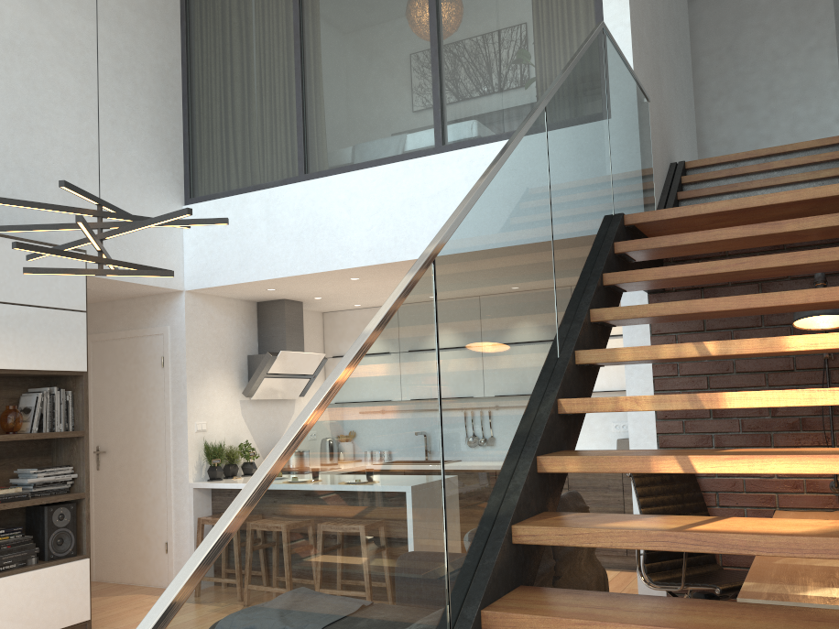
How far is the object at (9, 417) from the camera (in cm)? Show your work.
Endpoints: (11, 405), (11, 433)
Physical size ≈ 17.3 cm
Size in pixels = 433 - 405 = 28 px
Focal length ≈ 810 px
Depth = focal length × physical size / size in pixels = 810 × 17.3 / 28 = 500.5 cm
